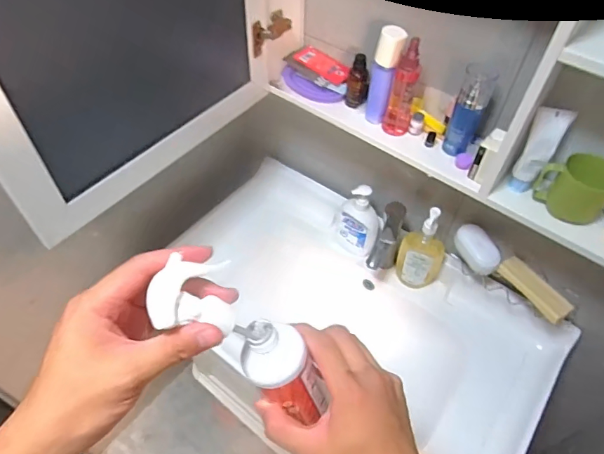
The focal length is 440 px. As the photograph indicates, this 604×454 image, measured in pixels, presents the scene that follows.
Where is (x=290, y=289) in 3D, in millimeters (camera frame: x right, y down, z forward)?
(-29, 160, 1137)

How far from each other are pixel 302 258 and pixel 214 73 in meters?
0.525

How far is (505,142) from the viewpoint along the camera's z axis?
0.633m

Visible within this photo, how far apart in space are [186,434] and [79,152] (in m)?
1.312

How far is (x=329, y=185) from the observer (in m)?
1.168

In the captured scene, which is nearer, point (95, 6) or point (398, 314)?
point (95, 6)

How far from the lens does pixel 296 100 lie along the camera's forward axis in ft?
2.946

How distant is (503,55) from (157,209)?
2.837 feet

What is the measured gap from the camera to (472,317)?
1.008 meters

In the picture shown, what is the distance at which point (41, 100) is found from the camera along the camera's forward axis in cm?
64.2

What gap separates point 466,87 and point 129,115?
0.560m

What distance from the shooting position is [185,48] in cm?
76.2

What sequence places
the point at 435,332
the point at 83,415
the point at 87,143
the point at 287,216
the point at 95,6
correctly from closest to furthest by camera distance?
the point at 83,415, the point at 95,6, the point at 87,143, the point at 435,332, the point at 287,216

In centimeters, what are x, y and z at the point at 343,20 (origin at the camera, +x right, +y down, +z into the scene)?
(8.3, -41.2, 88.0)

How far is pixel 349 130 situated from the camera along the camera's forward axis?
2.856 feet

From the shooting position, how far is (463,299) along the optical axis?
102.8 cm

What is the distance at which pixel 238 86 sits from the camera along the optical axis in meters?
0.822

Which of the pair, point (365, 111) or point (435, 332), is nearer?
point (365, 111)

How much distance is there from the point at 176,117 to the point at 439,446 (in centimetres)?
78.4

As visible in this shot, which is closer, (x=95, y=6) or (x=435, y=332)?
(x=95, y=6)

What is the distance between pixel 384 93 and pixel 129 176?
44.9 cm

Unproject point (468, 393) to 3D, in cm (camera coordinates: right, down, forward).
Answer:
(34.5, 34.5, 91.4)

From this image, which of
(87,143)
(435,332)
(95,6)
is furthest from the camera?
(435,332)
